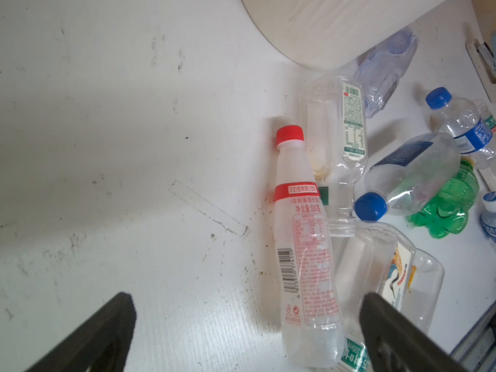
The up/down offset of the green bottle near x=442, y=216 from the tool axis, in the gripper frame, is 10.1 centimeters down.
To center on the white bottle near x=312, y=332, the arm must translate right.
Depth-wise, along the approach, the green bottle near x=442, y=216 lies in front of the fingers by 19.1 centimeters.
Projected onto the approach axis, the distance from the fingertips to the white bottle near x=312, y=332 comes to 5.0 centimeters.
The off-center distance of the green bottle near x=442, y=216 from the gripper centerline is 26.0 centimeters to the right.
